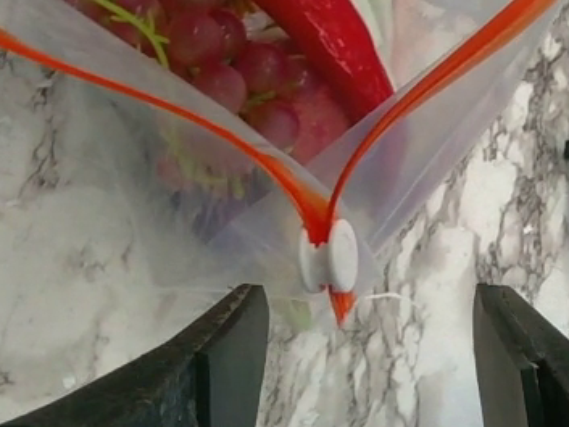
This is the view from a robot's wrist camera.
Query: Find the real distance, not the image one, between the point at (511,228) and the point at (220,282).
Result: 198 millimeters
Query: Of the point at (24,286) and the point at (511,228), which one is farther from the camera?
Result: the point at (511,228)
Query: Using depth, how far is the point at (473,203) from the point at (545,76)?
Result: 112 millimeters
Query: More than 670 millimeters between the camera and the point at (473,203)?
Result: no
